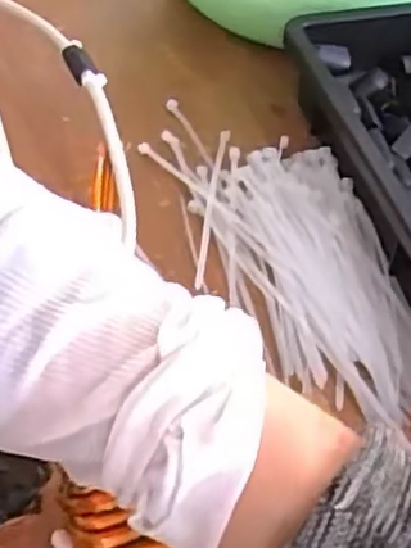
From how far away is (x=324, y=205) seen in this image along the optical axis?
1.494ft

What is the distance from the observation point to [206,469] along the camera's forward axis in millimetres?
215

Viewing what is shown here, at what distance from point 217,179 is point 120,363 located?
0.273 meters

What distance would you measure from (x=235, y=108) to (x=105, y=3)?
161 mm

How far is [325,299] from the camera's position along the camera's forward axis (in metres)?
0.418

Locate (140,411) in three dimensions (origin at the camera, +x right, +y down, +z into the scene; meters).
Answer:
(-0.016, 0.035, 0.222)

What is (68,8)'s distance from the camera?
0.620 meters

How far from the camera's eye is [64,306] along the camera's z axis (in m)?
0.235

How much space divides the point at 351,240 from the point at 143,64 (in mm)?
235

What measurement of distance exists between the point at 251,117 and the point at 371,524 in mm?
382

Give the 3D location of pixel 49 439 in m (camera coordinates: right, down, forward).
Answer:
(-0.043, 0.046, 0.241)

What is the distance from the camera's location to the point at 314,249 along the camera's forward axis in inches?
17.20

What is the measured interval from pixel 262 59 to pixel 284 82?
1.26 inches

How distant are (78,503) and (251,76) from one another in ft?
1.180

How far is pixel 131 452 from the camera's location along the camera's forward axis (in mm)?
225

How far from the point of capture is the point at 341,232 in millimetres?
440

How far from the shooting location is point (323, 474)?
0.694 feet

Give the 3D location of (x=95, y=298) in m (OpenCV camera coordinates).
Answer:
(-0.031, 0.006, 0.237)
